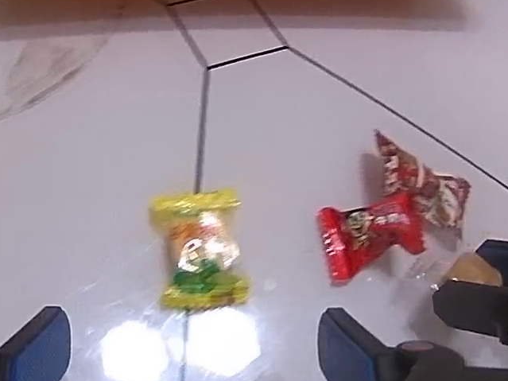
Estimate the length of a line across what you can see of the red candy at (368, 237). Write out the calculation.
True size ≈ 4.0 cm
Opposite edges: (323, 248), (422, 225)
Size in pixels = √((422 - 323)² + (248 - 225)²) = 102 px
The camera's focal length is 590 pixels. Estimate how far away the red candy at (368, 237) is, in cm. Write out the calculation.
Depth = focal length × true size / size in pixels = 590 × 4.0 / 102 = 23.1 cm
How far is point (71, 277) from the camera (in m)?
0.21
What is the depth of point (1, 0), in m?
0.28
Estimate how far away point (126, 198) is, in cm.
23.2
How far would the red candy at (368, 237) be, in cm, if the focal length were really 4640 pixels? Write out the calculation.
Depth = focal length × true size / size in pixels = 4640 × 4.0 / 102 = 182.0 cm
